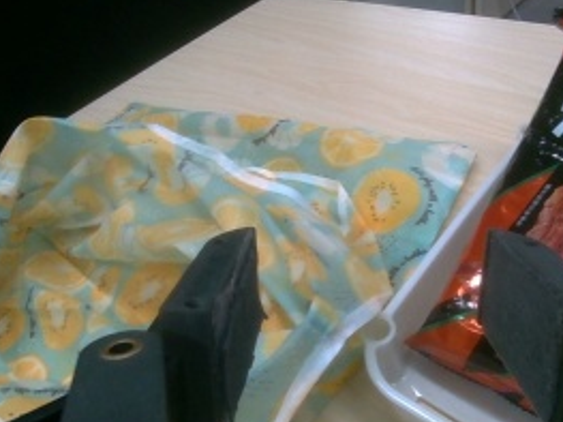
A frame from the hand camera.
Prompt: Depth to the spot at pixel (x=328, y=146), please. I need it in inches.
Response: 13.4

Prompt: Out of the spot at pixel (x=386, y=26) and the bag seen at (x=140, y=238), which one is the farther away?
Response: spot at pixel (x=386, y=26)

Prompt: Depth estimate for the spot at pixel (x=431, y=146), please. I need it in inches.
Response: 12.5

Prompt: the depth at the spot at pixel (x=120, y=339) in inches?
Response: 2.8

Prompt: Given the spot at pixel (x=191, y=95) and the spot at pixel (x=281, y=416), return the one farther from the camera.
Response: spot at pixel (x=191, y=95)

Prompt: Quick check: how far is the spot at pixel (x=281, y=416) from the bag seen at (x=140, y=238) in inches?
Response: 5.2

